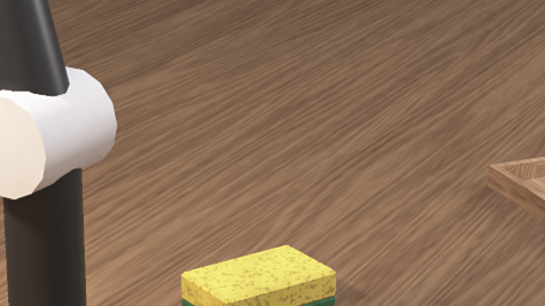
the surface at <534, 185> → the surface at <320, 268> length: 290 mm
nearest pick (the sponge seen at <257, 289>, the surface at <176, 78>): the sponge seen at <257, 289>
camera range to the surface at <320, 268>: 1134 mm
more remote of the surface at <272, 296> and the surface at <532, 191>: the surface at <532, 191>
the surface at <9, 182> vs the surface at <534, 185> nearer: the surface at <9, 182>
